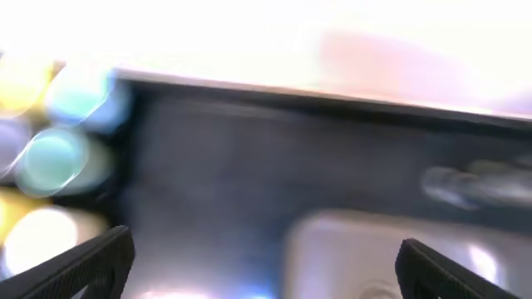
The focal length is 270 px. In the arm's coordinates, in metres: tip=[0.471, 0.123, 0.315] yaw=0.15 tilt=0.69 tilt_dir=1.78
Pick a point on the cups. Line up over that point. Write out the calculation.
Cups: at (50, 158)
Going straight down, the gripper lands at: (276, 217)
Gap right in the picture ≈ -0.273 m
Gap up in the picture ≈ 0.065 m
Picture right, in the arm's axes = (cos(yaw), sin(yaw)) = (cos(0.15), sin(0.15)) = (0.989, 0.149)
Picture up, in the arm's axes = (-sin(yaw), cos(yaw)) = (-0.149, 0.989)
Move = gap right * picture right + gap up * picture up = -0.273 * (0.989, 0.149) + 0.065 * (-0.149, 0.989) = (-0.280, 0.024) m
New position = tip + move = (0.471, 0.123) + (-0.280, 0.024) = (0.191, 0.147) m
Distance to move = sqrt((-0.280)^2 + 0.024^2) = 0.281 m
Lined up before moving (within 0.02 m)? 0.281 >= 0.02, so no
